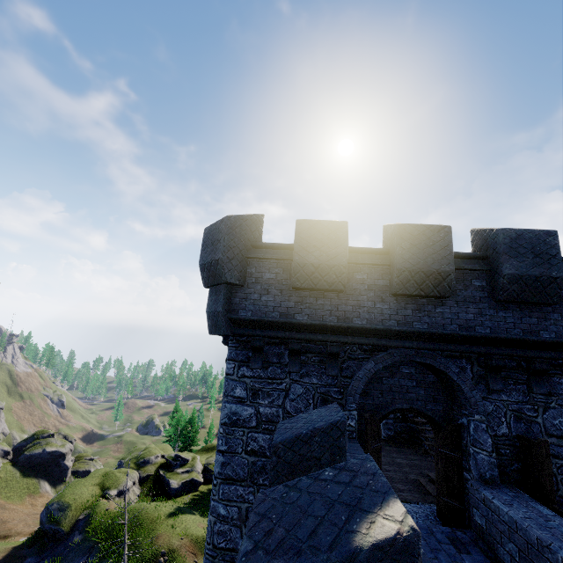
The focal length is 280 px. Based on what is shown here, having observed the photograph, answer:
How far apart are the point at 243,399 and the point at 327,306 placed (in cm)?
331

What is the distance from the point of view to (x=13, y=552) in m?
20.7

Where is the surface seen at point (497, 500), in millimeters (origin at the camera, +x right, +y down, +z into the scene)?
(4426, 4480, 5770)

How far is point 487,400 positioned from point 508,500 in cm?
203

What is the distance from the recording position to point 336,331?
724 cm

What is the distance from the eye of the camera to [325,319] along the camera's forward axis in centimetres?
726

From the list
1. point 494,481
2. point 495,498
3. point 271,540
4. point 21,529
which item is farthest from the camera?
point 21,529

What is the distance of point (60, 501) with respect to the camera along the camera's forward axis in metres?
22.2

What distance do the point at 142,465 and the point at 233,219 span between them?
34912mm

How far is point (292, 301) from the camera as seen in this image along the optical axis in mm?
7430

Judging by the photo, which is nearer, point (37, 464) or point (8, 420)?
point (37, 464)

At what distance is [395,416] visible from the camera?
14289 mm

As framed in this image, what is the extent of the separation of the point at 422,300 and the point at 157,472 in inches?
1399

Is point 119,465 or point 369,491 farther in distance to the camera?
point 119,465

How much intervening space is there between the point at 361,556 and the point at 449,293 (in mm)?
6417

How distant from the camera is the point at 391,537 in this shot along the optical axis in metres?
1.83

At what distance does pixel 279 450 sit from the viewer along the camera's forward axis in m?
4.67

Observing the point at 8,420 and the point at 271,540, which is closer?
the point at 271,540

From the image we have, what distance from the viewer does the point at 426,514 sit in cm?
782

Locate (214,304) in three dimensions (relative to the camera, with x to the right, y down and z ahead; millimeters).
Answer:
(-1834, 635, 7672)

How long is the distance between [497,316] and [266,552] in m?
7.44

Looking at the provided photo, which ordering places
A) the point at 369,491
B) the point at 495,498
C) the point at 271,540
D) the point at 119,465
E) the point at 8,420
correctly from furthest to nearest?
the point at 8,420 → the point at 119,465 → the point at 495,498 → the point at 369,491 → the point at 271,540

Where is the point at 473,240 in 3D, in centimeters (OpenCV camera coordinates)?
(549, -117, 805)
